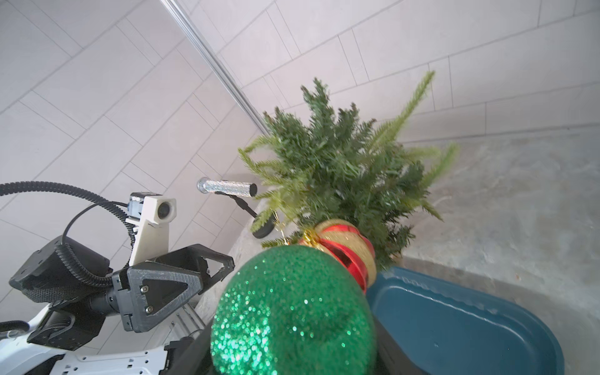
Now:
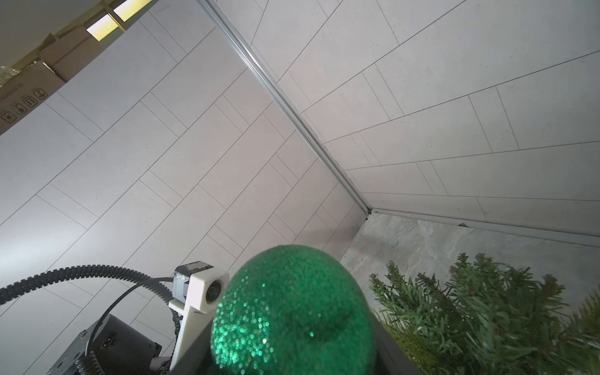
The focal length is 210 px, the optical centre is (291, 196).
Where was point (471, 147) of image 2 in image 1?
[344, 81]
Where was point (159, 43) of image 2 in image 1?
out of view
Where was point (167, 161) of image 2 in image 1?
[58, 84]
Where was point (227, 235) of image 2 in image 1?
[146, 173]
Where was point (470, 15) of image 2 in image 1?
out of view
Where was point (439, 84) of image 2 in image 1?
[320, 25]
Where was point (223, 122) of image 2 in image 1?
[129, 50]
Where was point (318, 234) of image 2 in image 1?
[241, 175]
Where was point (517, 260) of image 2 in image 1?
hidden
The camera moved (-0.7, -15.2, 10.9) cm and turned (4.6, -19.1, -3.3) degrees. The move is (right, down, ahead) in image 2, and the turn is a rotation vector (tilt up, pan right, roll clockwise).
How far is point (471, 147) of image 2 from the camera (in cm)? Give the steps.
In image 1: (344, 81)
Lens distortion: small, but non-square pixels can throw off triangulation
Depth by eye ≈ 42.3 cm
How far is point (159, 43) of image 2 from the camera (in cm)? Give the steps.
In image 1: out of view, so can't triangulate
Depth by eye ≈ 60.4 cm
